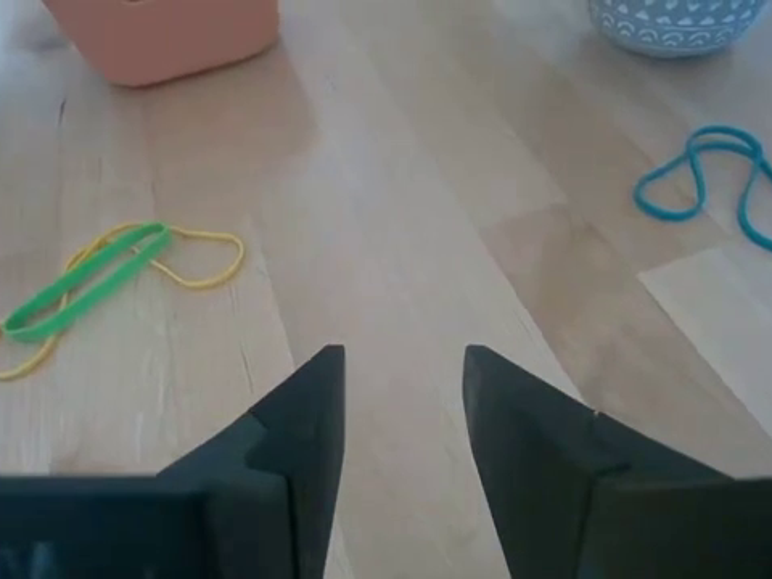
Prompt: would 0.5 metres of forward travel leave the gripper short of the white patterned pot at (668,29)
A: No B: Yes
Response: A: No

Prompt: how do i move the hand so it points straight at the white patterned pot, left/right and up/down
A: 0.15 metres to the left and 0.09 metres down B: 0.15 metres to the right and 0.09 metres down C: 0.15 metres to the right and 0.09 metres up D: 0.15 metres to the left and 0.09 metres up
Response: C: 0.15 metres to the right and 0.09 metres up

